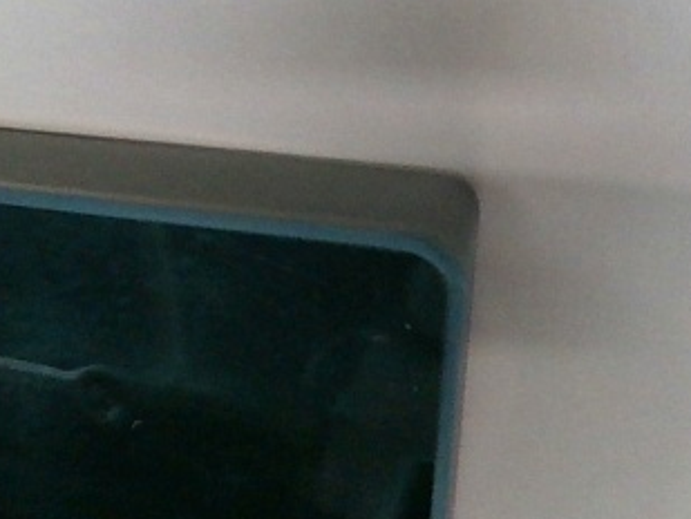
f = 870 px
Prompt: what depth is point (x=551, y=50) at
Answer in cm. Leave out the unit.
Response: 28.2

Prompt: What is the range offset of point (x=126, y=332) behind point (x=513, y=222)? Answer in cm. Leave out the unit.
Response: 5.9

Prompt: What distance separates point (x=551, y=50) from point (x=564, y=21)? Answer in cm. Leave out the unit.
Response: 1.0

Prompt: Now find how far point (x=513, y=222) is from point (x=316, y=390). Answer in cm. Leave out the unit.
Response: 10.5

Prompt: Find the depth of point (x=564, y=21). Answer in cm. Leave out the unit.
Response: 27.8

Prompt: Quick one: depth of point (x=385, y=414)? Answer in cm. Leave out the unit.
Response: 34.2

